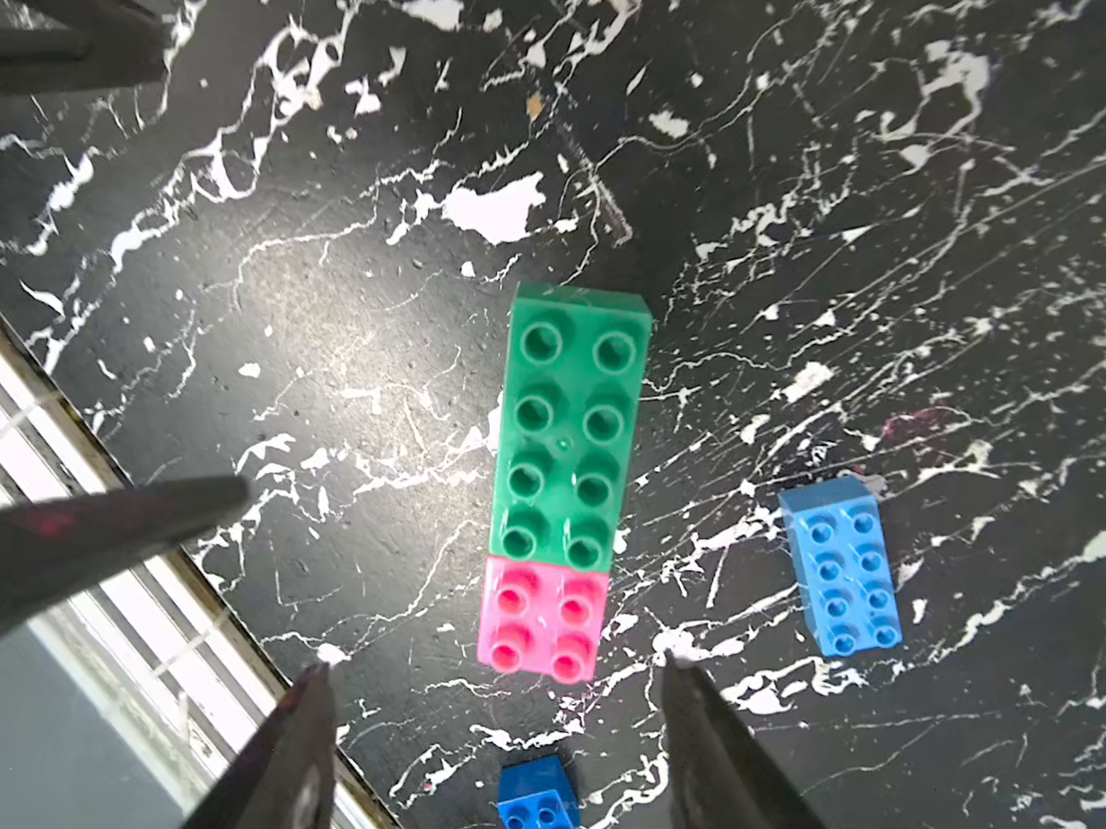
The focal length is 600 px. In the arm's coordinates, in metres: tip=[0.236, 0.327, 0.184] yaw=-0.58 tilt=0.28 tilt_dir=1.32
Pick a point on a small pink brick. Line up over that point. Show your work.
Small pink brick: at (543, 605)
Going straight down, the gripper lands at: (529, 529)
Error right in the image ≈ 0.004 m
Error up in the image ≈ -0.021 m
Image right, in the arm's axes = (cos(yaw), sin(yaw)) = (cos(-0.58), sin(-0.58)) = (0.836, -0.548)
Image up, in the arm's axes = (-sin(yaw), cos(yaw)) = (0.548, 0.836)
Move = error right × image right + error up × image up = 0.004 × (0.836, -0.548) + (-0.021) × (0.548, 0.836) = (-0.008, -0.020) m
Goal = tip + move = (0.236, 0.327) + (-0.008, -0.020) = (0.228, 0.307) m
Distance to move = √((-0.008)² + (-0.020)²) = 0.022 m
Lined up before moving (within 0.02 m)? 0.022 ≥ 0.02, so no
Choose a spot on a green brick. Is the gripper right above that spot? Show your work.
Green brick: at (579, 332)
Going straight down, the gripper lands at: (529, 529)
Error right in the image ≈ 0.011 m
Error up in the image ≈ 0.047 m
Image right, in the arm's axes = (cos(yaw), sin(yaw)) = (cos(-0.58), sin(-0.58)) = (0.836, -0.548)
Image up, in the arm's axes = (-sin(yaw), cos(yaw)) = (0.548, 0.836)
Move = error right × image right + error up × image up = 0.011 × (0.836, -0.548) + 0.047 × (0.548, 0.836) = (0.035, 0.033) m
Goal = tip + move = (0.236, 0.327) + (0.035, 0.033) = (0.271, 0.360) m
Distance to move = √(0.035² + 0.033²) = 0.048 m
Lined up (within 0.02 m)? 0.048 ≥ 0.02, so no
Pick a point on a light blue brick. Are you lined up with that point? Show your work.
Light blue brick: at (830, 511)
Going straight down, the gripper lands at: (529, 529)
Error right in the image ≈ 0.116 m
Error up in the image ≈ -0.037 m (as if seen from straight overhead; perspective puts the point's pixel above the landing spot)
Image right, in the arm's axes = (cos(yaw), sin(yaw)) = (cos(-0.58), sin(-0.58)) = (0.836, -0.548)
Image up, in the arm's axes = (-sin(yaw), cos(yaw)) = (0.548, 0.836)
Move = error right × image right + error up × image up = 0.116 × (0.836, -0.548) + (-0.037) × (0.548, 0.836) = (0.077, -0.095) m
Goal = tip + move = (0.236, 0.327) + (0.077, -0.095) = (0.313, 0.232) m
Distance to move = √(0.077² + (-0.095)²) = 0.122 m
Lined up (within 0.02 m)? 0.122 ≥ 0.02, so no
